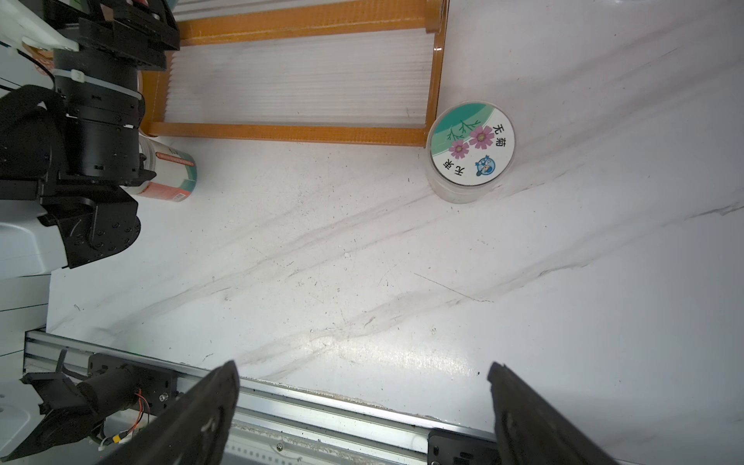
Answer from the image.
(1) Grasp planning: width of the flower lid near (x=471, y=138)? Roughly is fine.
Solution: 3 inches
